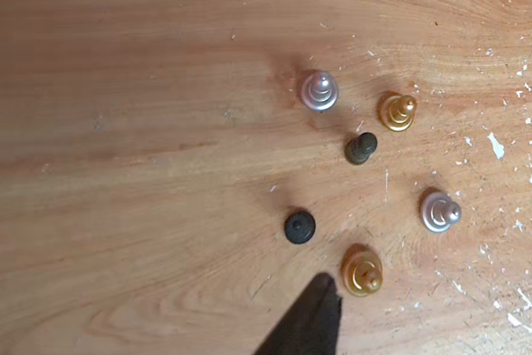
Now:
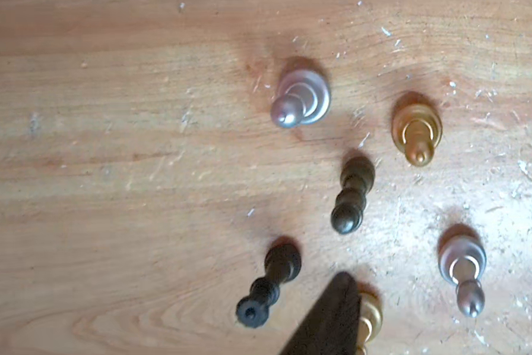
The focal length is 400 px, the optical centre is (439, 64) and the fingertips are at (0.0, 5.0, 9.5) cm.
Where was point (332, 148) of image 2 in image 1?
[336, 133]
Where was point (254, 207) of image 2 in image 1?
[276, 184]
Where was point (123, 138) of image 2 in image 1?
[173, 132]
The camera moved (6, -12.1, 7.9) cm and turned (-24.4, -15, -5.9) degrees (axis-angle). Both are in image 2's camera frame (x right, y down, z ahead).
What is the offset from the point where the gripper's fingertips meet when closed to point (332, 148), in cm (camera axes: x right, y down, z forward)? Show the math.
Same point in image 1: (336, 133)
Lens distortion: small
Corrected for the turn = (336, 133) rotated by (24.4, 15, 5.9) degrees = (446, -46)
Parallax in y = -46 - 148 = -194 px
Pixels from centre = -46 - 64 = -110 px
Depth = (focal length * move down - pixels from centre * move ahead) / parallax = (400 * (-12.1) - (-110) * 7.9) / (-194) = (-4840 - (-869)) / (-194) = -3971 / (-194) = 20.5 cm
Right of the camera: about -5.5 cm
Down from the camera: about 4.1 cm
Offset = (right, down, depth) - fingertips = (-5.5, 4.1, 20.5) - (0.0, 5.0, 9.5) = (-5.5, -0.9, 11.0) cm
Between the fingers? no
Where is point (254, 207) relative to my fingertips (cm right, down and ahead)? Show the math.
Same point in image 1: (276, 184)
Lens distortion: small
Corrected for the turn = (276, 184) rotated by (24.4, 15, 5.9) degrees = (391, -3)
Parallax in y = -3 - 207 = -210 px
Pixels from centre = -3 - 64 = -67 px
Depth = (focal length * move down - pixels from centre * move ahead) / parallax = (400 * (-12.1) - (-67) * 7.9) / (-210) = (-4840 - (-529.3)) / (-210) = -4310.7 / (-210) = 20.5 cm
Right of the camera: about -9.5 cm
Down from the camera: about 6.9 cm
Offset = (right, down, depth) - fingertips = (-9.5, 6.9, 20.5) - (0.0, 5.0, 9.5) = (-9.5, 1.9, 11.0) cm
Between the fingers? no
